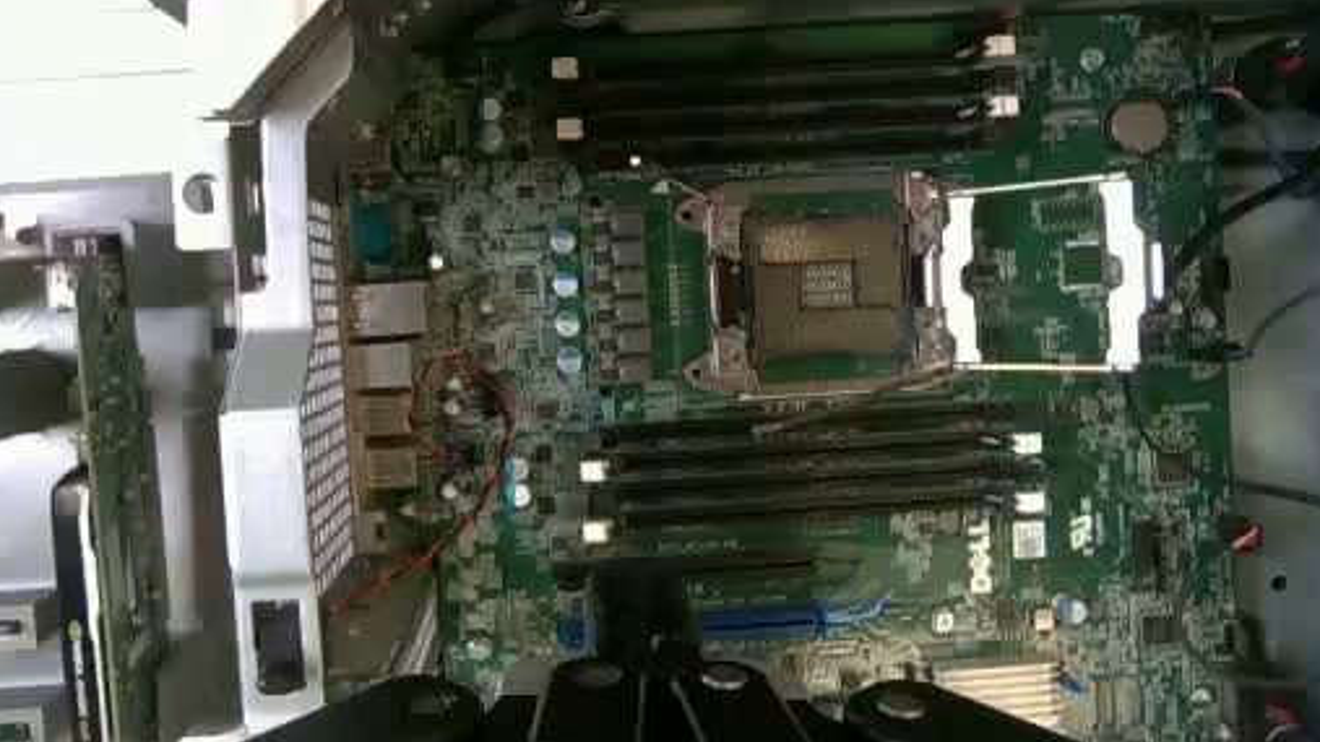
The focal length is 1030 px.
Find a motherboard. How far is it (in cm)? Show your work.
Location: (803, 300)
Edges: (775, 31), (797, 681)
Span in the image = sqrt((797 - 775)**2 + (681 - 31)**2) = 650 px
Actual span ~ 23.0 cm
Distance from the camera = focal length * actual span / span in the image = 1030 * 23.0 / 650 = 36.4 cm
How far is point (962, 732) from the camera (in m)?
0.100
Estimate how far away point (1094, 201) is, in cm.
36.3
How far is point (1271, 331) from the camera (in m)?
0.373
